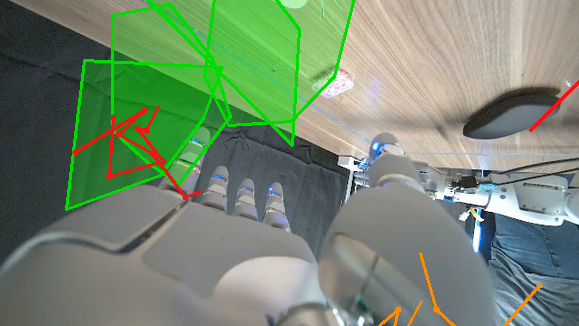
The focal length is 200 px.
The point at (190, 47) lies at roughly 39.0 cm from the camera.
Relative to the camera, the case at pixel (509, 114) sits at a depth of 32.4 cm.
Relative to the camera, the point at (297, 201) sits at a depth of 103.0 cm.
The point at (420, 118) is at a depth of 47.4 cm.
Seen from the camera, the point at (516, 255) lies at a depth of 107.2 cm.
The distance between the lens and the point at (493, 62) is 27.5 cm.
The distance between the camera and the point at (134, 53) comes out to 46.0 cm.
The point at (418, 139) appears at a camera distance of 59.6 cm.
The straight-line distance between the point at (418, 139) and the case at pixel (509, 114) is 27.4 cm.
